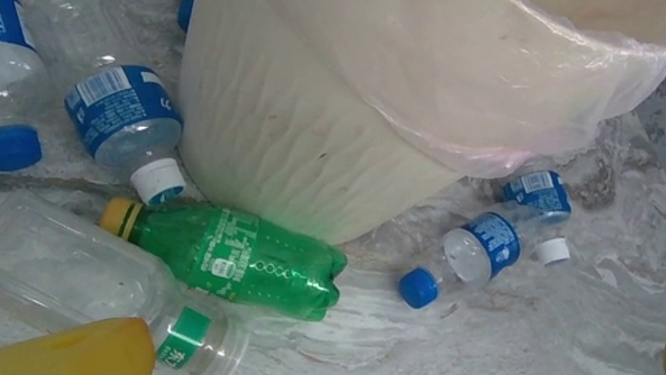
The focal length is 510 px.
- length (the bottle at (x=226, y=252)): 0.161m
- the bottle at (x=226, y=252) - width: 0.054m
- 3D dist the bottle at (x=226, y=252) to the bin at (x=426, y=13): 0.219m
- more remote of the bin and the bottle at (x=226, y=252): the bottle
